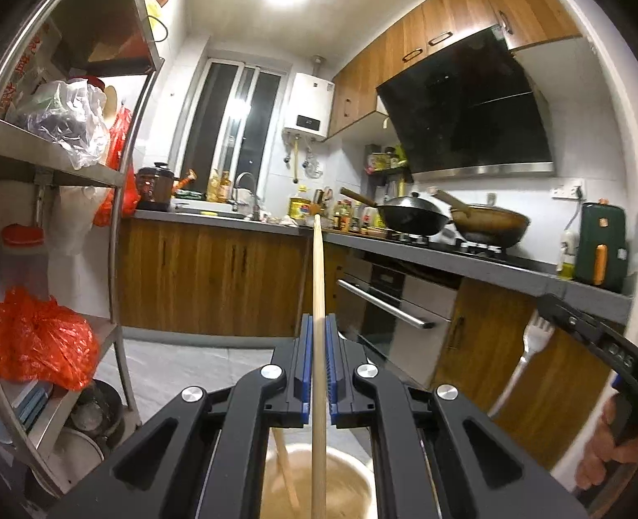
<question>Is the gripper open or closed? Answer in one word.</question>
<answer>Closed</answer>
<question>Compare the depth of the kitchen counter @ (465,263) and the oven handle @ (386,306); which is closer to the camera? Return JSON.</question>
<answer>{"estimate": "kitchen counter"}</answer>
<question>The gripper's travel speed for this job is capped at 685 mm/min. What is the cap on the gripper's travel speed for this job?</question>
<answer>The travel speed is capped at 685 mm/min.</answer>
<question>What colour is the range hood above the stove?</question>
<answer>The range hood is black.</answer>
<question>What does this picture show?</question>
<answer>A robot-style gripper holds a long wooden stick in a kitchen with wooden cabinets, a gas stove with pans, and a metal shelf rack on the left.</answer>
